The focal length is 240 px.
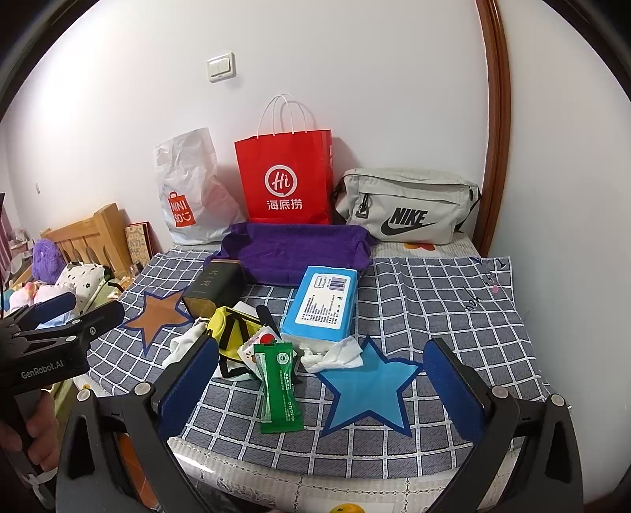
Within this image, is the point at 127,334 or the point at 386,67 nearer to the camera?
the point at 127,334

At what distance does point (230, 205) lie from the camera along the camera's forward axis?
63.3cm

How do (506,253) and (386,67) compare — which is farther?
(506,253)

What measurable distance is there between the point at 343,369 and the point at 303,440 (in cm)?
11.9

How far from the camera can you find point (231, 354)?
304 millimetres

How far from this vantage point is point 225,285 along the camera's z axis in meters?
0.413

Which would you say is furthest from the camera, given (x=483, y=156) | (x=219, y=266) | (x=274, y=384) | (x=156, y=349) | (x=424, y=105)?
(x=483, y=156)

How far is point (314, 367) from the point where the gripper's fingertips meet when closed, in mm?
214

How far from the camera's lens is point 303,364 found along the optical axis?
12.66 inches

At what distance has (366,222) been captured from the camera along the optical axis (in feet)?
1.958

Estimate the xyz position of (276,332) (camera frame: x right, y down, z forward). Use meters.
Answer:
(-0.064, 0.094, 0.343)

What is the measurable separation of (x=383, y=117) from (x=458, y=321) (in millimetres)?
548

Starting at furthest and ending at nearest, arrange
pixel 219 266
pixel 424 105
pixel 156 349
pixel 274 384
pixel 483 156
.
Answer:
pixel 483 156 → pixel 424 105 → pixel 219 266 → pixel 156 349 → pixel 274 384

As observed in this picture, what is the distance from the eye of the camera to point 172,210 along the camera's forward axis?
1.908ft

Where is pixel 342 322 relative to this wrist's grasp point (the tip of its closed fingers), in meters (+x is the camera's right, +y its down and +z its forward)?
(0.029, 0.039, 0.203)

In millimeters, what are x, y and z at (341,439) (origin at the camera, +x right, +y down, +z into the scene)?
(25, 206, 240)

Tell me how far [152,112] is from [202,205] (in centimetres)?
49.8

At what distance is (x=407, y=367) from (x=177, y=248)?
2.225 ft

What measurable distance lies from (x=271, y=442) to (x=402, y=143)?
73.2cm

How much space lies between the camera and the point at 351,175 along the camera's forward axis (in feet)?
1.884

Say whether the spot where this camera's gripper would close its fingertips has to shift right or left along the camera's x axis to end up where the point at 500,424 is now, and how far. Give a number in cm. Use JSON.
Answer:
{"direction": "right", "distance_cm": 5.2}

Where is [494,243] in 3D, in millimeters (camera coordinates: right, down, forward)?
(561, -82, 634)

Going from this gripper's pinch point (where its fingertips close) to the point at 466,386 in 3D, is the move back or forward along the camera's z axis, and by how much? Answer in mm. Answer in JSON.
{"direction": "back", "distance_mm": 62}

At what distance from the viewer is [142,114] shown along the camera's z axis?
1.888 ft

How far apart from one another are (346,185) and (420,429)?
1.782 ft

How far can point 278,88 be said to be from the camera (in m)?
0.539

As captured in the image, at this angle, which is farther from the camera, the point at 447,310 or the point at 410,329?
the point at 447,310
